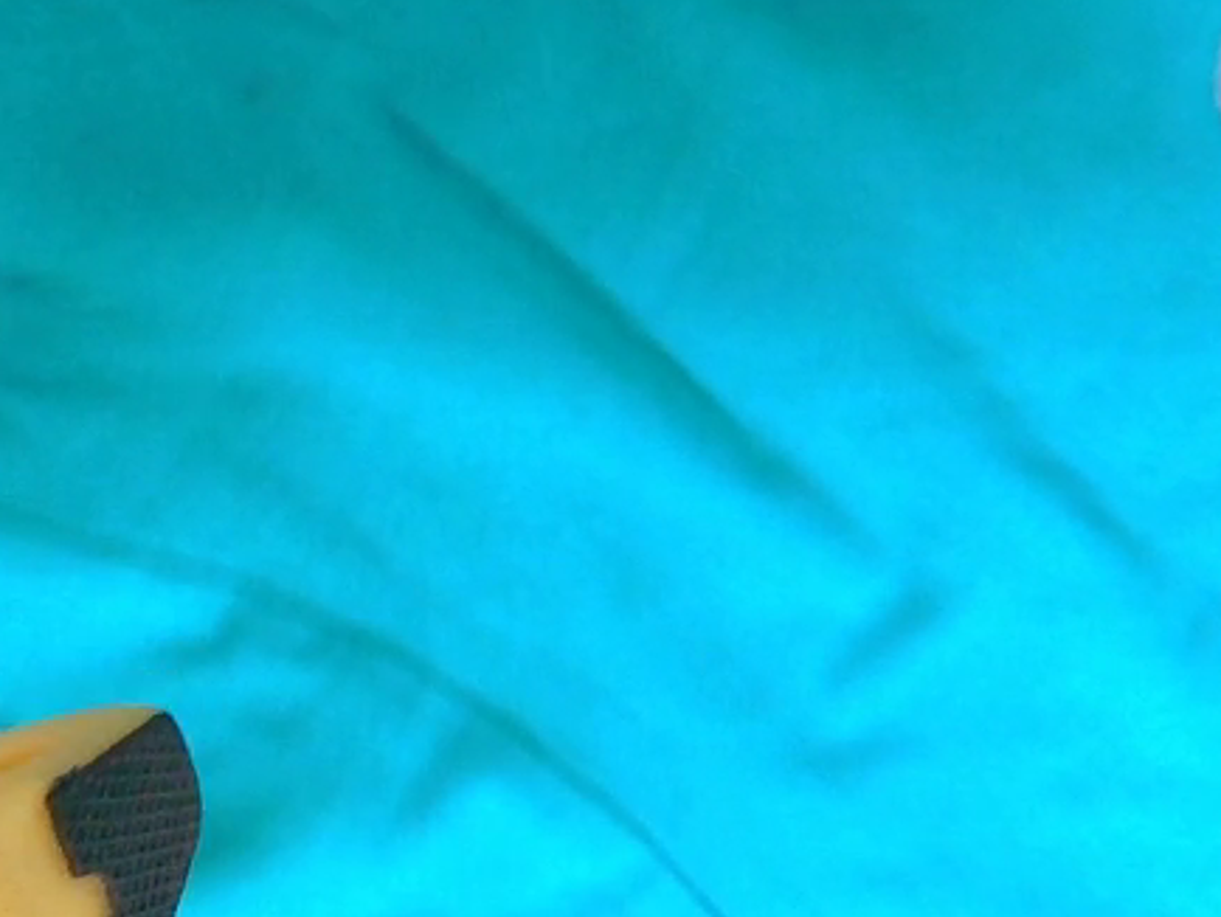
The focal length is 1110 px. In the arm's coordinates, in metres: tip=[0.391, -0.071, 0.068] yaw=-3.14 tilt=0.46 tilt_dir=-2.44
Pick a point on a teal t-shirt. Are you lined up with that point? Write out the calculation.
Teal t-shirt: at (780, 291)
Spot straight below the gripper: (585, 559)
Error right in the image ≈ 0.027 m
Error up in the image ≈ 0.035 m
Image right, in the arm's axes = (cos(yaw), sin(yaw)) = (cos(-3.14), sin(-3.14)) = (-1.000, -0.002)
Image up, in the arm's axes = (-sin(yaw), cos(yaw)) = (0.002, -1.000)
Move = error right × image right + error up × image up = 0.027 × (-1.000, -0.002) + 0.035 × (0.002, -1.000) = (-0.027, -0.035) m
Goal = tip + move = (0.391, -0.071) + (-0.027, -0.035) = (0.364, -0.106) m
Length of the move = √((-0.027)² + (-0.035)²) = 0.044 m
Lined up (within 0.02 m)? 0.044 ≥ 0.02, so no
